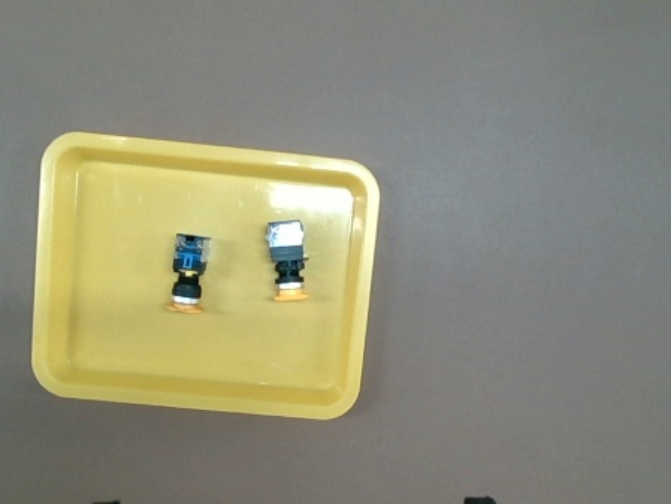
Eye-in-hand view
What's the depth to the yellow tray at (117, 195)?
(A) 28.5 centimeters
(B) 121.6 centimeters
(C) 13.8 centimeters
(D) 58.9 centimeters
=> D
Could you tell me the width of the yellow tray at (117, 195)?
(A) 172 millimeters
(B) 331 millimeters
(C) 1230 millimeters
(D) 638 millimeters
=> B
